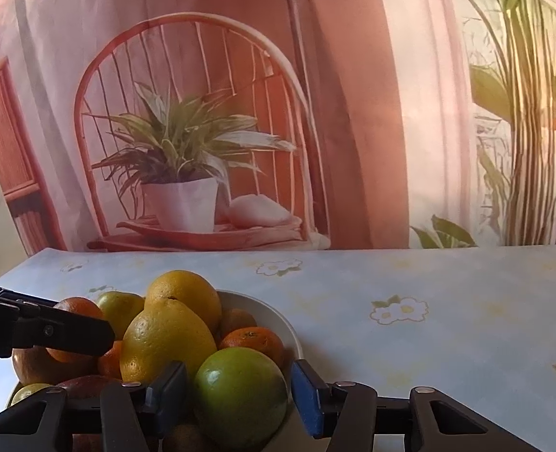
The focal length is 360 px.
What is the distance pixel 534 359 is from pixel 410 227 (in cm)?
30.0

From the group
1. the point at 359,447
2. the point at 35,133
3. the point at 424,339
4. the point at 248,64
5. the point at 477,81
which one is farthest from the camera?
the point at 35,133

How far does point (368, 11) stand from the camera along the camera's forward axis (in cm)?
37.3

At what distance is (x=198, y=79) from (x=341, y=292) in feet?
1.14

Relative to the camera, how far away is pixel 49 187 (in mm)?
632

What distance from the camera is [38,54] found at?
0.51 meters

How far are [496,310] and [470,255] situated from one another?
0.331 feet

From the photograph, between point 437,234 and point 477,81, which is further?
point 437,234

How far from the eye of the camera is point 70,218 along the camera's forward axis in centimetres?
64.9

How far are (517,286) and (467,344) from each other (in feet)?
0.34

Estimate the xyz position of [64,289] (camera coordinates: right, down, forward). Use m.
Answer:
(-0.273, 0.075, 0.401)

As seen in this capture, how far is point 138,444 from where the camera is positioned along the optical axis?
58 millimetres

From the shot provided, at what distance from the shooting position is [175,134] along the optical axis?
1.664ft

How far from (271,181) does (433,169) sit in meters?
0.22

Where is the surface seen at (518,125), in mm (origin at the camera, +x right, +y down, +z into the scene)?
(303, -138, 369)

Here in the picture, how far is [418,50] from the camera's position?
0.38m

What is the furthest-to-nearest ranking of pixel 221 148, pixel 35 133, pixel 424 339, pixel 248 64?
pixel 35 133 → pixel 221 148 → pixel 248 64 → pixel 424 339

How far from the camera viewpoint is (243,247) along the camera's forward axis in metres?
0.54

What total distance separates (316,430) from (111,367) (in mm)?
150

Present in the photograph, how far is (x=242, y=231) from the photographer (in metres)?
0.53

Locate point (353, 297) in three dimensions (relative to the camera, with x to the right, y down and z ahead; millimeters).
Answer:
(63, 58, 293)

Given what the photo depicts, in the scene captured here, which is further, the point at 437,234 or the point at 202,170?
the point at 202,170
